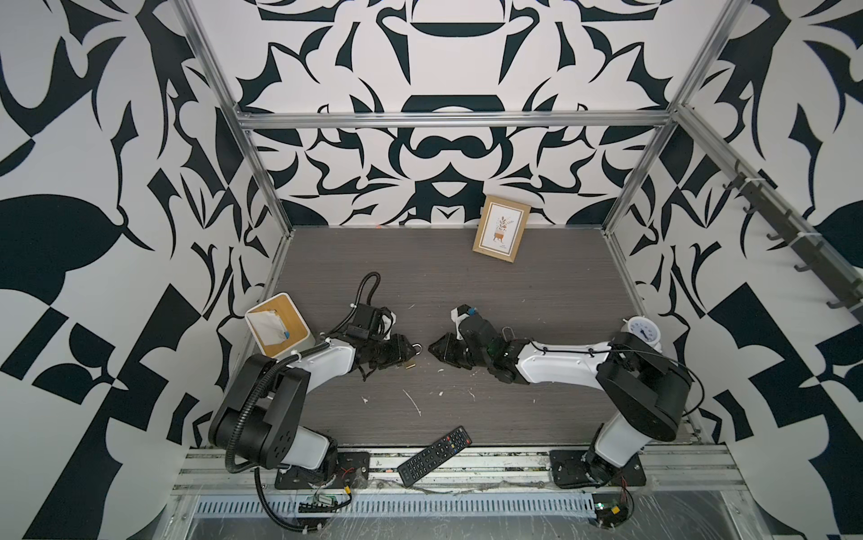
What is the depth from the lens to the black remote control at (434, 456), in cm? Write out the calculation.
Edge pixels: (400, 479), (469, 433)
Real span ≈ 18.2 cm
Span in pixels = √((469 − 400)² + (479 − 433)²) = 83 px
Focal length ≈ 340 px
Depth = focal length × real span / span in pixels = 340 × 18.2 / 83 = 74.6 cm
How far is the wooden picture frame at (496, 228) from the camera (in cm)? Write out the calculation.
Edge pixels: (488, 256), (505, 199)
Real span ≈ 19.5 cm
Span in pixels = √((505 − 488)² + (256 − 199)²) = 59 px
Depth = focal length × real span / span in pixels = 340 × 19.5 / 59 = 112.4 cm
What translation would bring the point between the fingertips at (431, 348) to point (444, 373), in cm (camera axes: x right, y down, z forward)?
3.3, 7.0, 2.4
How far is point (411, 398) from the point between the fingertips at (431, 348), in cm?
13.3
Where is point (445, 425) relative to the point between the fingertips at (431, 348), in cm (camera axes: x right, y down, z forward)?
3.3, 17.0, -5.4
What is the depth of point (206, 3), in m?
0.762
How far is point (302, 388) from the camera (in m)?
0.471
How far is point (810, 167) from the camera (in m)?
0.618
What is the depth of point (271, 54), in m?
0.841
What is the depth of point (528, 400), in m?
0.858
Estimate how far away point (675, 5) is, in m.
0.765
